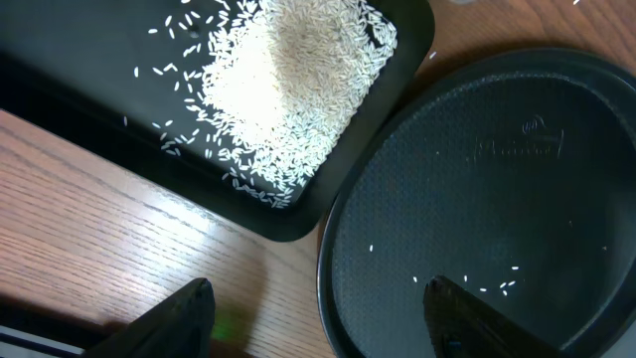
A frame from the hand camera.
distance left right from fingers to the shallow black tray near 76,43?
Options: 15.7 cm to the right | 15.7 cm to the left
15.7 cm to the left
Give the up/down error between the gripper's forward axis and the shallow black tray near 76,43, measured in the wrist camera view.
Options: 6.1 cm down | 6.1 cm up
6.1 cm up
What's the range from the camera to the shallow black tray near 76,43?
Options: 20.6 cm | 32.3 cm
20.6 cm
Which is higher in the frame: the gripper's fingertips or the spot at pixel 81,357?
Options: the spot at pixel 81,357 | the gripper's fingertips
the gripper's fingertips
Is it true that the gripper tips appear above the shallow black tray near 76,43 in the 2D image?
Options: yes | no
no
